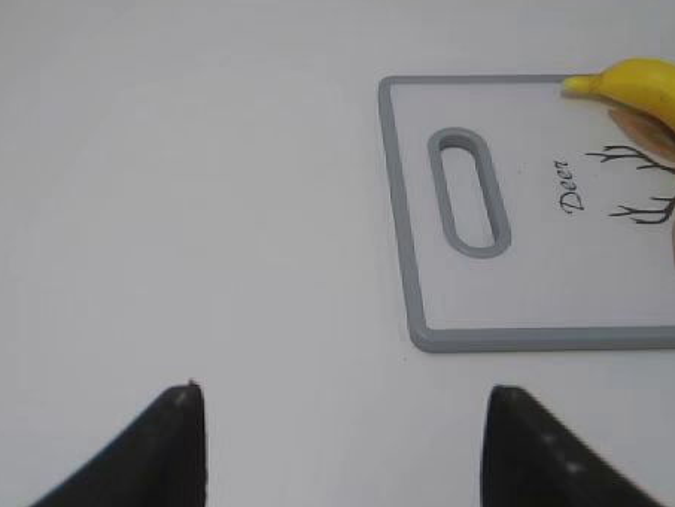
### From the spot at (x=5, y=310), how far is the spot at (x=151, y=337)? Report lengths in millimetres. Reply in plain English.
Straight-line distance, the spot at (x=5, y=310) to the spot at (x=151, y=337): 84 millimetres.

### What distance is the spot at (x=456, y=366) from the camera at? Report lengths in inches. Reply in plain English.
From the viewpoint of this photo, the spot at (x=456, y=366) is 15.4 inches away.

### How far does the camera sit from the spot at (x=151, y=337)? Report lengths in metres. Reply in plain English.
Along the camera's viewing axis, the spot at (x=151, y=337) is 0.395 metres out.

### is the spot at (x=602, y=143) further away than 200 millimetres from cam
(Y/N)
Y

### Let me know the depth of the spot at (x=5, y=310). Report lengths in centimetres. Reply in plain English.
The range from the camera to the spot at (x=5, y=310) is 40.3 centimetres.

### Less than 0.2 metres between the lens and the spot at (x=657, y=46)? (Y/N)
N

